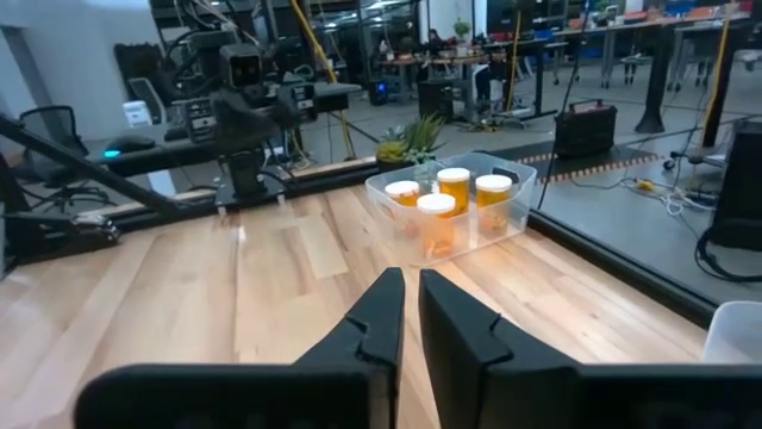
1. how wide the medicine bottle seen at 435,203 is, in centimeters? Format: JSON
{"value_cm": 3.9}
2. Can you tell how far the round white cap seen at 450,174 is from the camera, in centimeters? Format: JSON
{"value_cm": 54.3}
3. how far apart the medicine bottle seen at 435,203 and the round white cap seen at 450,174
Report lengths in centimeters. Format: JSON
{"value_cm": 9.8}
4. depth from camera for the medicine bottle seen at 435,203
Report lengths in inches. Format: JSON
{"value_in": 18.2}
